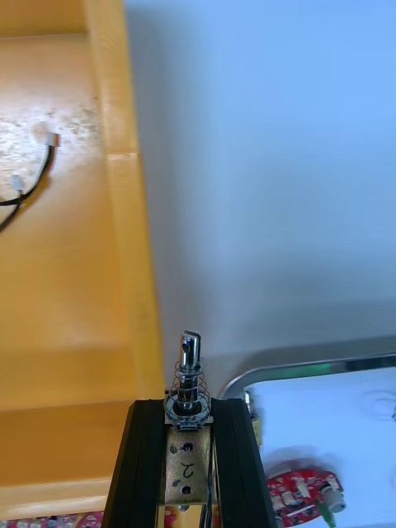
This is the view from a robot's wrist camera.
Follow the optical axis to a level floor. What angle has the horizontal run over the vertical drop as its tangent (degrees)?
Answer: 18°
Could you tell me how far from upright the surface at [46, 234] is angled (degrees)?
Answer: 89°
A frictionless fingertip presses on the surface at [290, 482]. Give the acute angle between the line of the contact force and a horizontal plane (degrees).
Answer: 82°
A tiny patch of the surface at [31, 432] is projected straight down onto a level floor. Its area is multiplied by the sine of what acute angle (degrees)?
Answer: 1°
